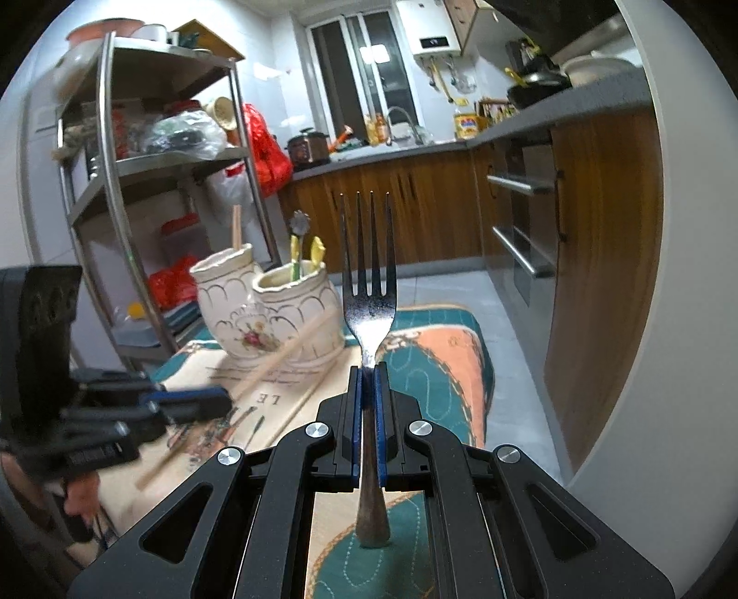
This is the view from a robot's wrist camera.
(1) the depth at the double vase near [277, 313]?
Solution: 10.5 in
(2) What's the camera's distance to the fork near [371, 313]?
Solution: 5.6 in
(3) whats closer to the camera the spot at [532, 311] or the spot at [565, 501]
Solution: The spot at [565, 501]
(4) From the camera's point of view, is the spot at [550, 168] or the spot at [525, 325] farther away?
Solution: The spot at [525, 325]
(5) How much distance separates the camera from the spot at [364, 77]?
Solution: 69.6 in
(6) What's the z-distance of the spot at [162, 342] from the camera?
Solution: 19.9 in
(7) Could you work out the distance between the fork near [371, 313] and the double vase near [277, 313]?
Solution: 6.0 in
